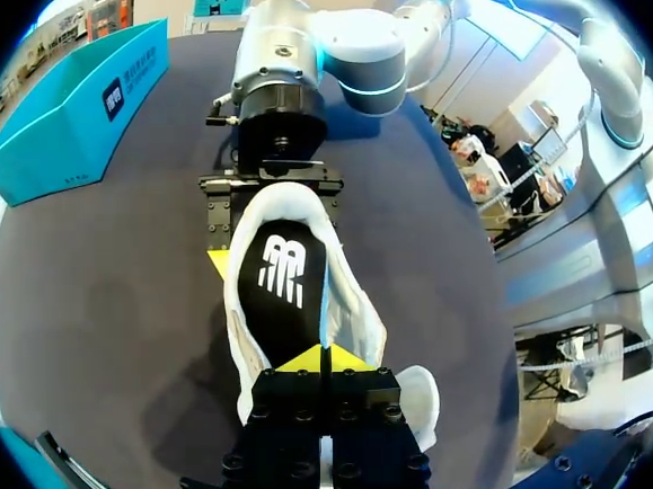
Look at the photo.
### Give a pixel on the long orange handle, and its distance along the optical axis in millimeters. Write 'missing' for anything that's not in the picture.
missing

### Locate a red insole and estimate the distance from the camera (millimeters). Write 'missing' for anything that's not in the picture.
missing

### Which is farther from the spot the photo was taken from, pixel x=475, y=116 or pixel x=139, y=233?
Pixel x=475, y=116

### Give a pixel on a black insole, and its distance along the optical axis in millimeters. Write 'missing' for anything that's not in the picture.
x=283, y=273, 144 mm

